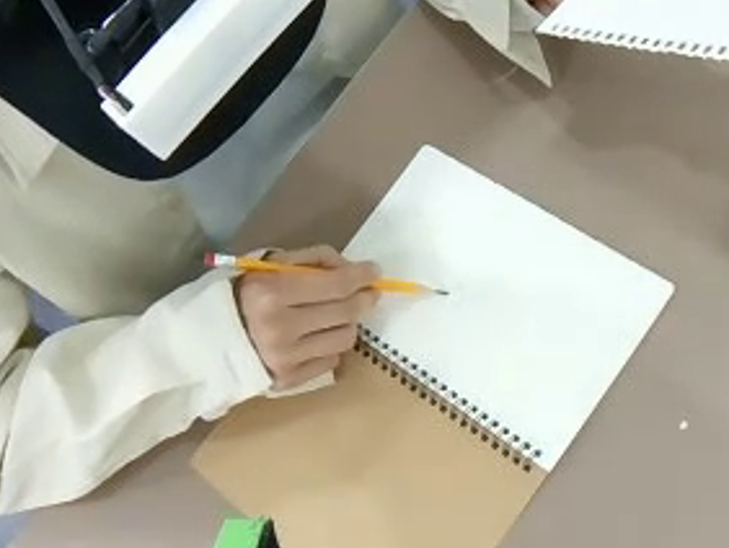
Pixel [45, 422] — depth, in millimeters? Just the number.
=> 588
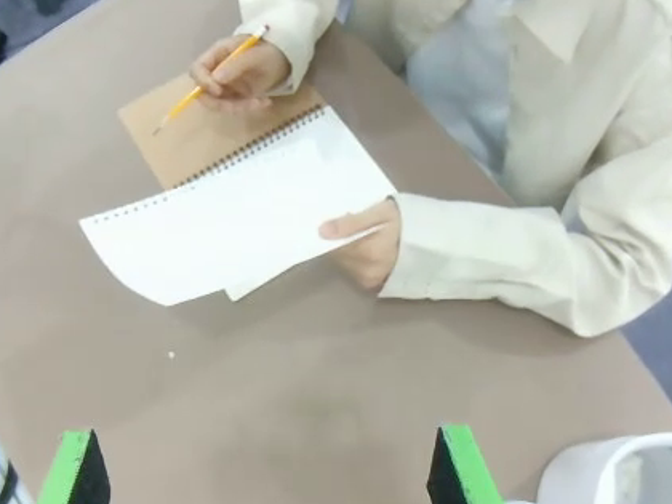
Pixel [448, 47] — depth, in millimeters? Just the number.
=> 624
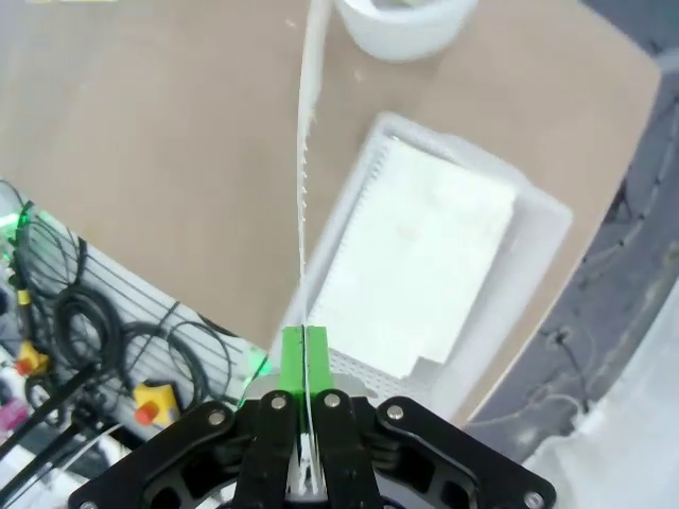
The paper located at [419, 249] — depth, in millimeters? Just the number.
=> 421
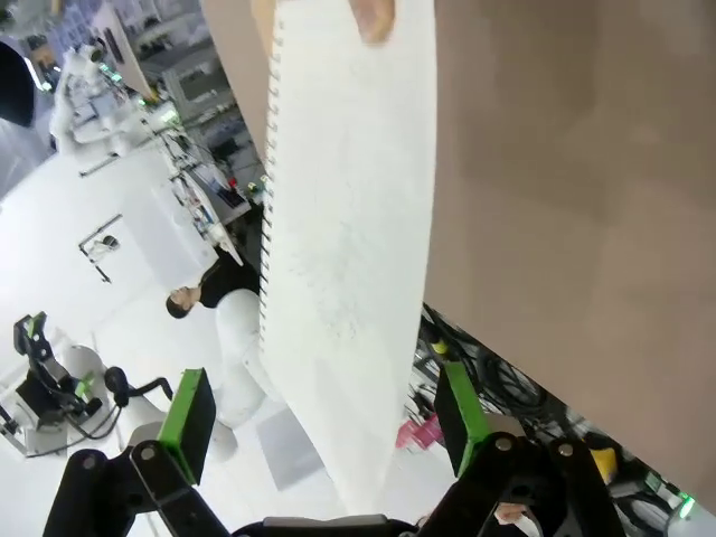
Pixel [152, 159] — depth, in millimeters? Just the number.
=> 2330
